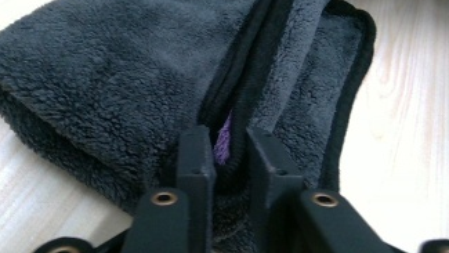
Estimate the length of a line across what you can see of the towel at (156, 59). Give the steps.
Actual size ≈ 15.5 cm
Edge pixels: (37, 8), (343, 139)
Size in pixels = √((343 − 37)² + (139 − 8)²) = 333 px
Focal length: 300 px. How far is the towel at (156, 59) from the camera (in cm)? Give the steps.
Depth = focal length × actual size / size in pixels = 300 × 15.5 / 333 = 14.0 cm
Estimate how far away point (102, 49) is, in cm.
10.7
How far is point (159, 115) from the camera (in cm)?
10.3
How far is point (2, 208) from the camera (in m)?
0.115
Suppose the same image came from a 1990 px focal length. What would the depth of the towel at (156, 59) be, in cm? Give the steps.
Depth = focal length × actual size / size in pixels = 1990 × 15.5 / 333 = 92.6 cm
